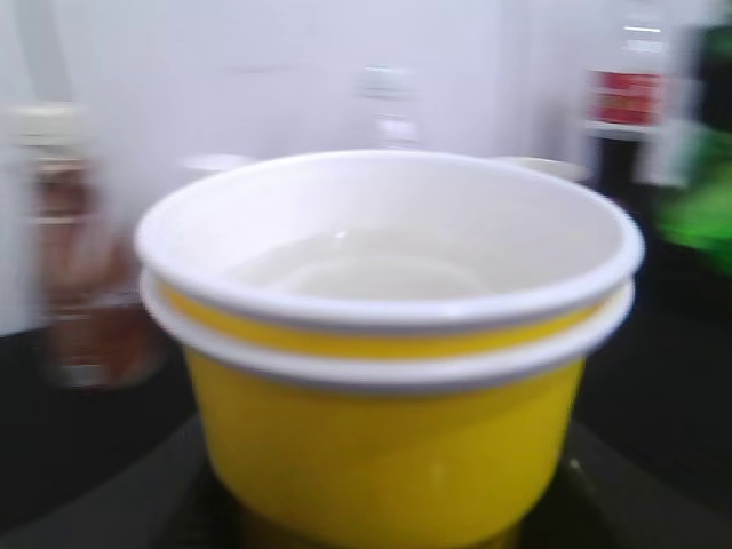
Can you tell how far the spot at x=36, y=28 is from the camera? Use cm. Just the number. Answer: 32.8
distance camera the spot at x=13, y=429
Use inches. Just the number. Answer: 11.4
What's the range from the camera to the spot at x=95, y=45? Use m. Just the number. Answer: 0.341
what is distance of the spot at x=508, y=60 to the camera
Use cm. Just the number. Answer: 46.4
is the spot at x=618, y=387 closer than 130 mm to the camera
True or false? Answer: False
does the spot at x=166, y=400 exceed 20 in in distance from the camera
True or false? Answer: False
